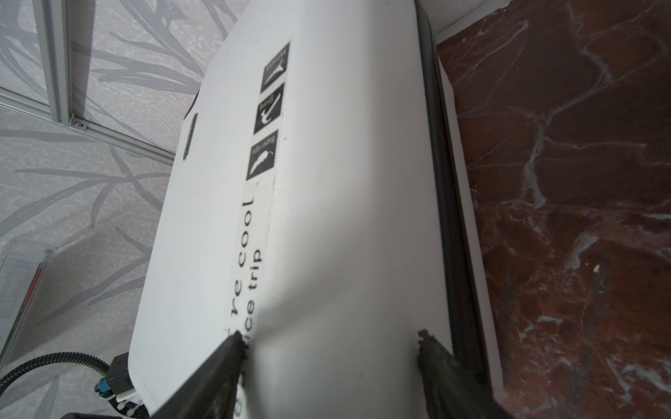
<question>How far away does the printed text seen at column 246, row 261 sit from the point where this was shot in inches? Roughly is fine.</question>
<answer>4 in</answer>
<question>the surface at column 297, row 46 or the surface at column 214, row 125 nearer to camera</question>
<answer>the surface at column 297, row 46</answer>
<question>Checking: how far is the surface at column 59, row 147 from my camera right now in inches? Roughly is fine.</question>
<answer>25 in</answer>
